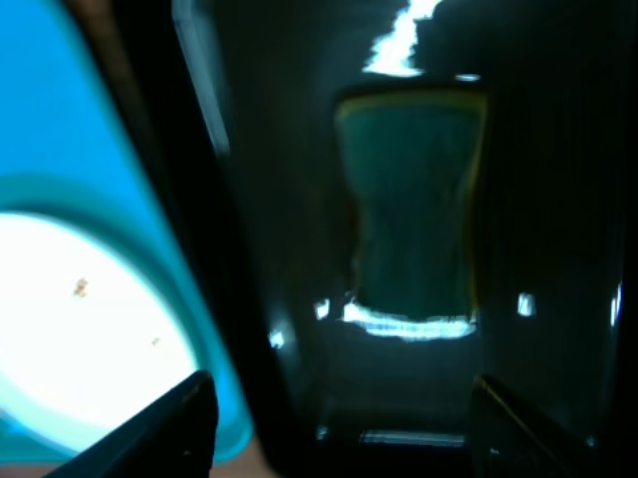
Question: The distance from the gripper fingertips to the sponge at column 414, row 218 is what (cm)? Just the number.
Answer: 12.1

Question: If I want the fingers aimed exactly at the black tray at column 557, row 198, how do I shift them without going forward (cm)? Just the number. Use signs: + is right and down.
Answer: [9.2, -1.0]

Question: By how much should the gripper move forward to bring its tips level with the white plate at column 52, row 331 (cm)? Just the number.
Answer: 16.4

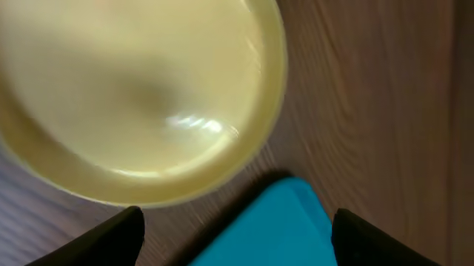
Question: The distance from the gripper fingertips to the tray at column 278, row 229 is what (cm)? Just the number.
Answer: 20.6

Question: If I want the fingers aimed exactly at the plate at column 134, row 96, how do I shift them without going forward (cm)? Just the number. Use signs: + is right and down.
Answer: [-7.4, -2.0]

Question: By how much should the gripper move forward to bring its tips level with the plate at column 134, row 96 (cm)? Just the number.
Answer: 9.6

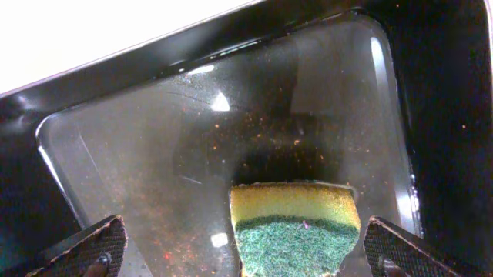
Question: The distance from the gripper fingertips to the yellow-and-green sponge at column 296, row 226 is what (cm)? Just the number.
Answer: 2.4

